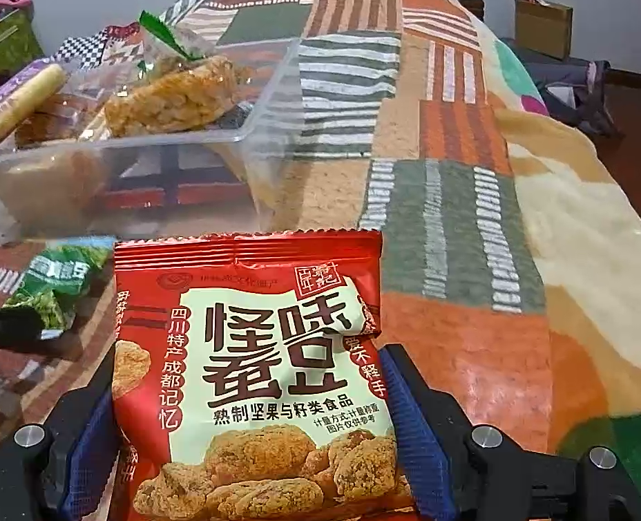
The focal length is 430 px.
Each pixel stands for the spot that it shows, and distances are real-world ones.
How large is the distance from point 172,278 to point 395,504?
0.284 feet

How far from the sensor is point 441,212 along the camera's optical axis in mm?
244

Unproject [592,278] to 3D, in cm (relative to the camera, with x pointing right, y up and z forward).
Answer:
(15.5, -1.1, 20.5)

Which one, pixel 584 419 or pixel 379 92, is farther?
pixel 379 92

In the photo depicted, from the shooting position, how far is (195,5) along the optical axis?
569mm

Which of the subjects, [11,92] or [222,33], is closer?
[11,92]

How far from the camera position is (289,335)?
10.9 centimetres

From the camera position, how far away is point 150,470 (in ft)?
0.27

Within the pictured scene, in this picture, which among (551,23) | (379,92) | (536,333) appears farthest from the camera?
(551,23)

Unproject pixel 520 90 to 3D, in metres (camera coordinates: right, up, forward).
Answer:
(0.245, 0.195, 0.441)

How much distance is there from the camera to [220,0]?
1.810 ft

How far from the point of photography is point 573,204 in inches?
10.11

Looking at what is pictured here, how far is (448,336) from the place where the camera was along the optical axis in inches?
7.01

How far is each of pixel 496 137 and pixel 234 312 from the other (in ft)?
0.88

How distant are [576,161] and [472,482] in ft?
1.02

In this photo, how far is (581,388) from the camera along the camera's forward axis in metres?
0.15

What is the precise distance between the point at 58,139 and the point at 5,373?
182 mm

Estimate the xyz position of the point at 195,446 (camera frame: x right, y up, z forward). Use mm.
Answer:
(-26, -41, 85)

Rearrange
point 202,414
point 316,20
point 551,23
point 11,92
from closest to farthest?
point 202,414 < point 11,92 < point 316,20 < point 551,23

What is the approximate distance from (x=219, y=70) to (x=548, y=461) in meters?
0.23

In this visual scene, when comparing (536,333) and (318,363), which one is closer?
(318,363)

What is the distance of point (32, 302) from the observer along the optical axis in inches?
6.86

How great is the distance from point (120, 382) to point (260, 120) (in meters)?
0.15
